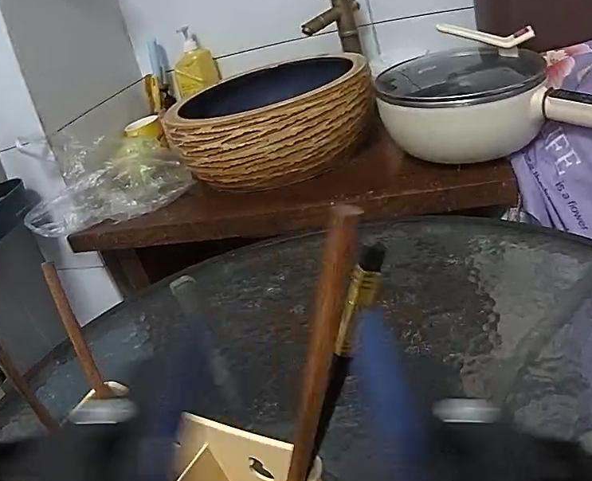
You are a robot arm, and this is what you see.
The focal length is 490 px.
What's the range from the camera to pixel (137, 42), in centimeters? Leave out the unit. 111.8
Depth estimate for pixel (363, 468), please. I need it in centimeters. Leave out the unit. 34.3
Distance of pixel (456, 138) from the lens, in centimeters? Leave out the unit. 65.3
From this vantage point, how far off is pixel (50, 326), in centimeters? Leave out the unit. 102.3
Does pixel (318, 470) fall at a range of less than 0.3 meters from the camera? yes
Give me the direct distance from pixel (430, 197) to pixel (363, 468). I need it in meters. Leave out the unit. 0.431
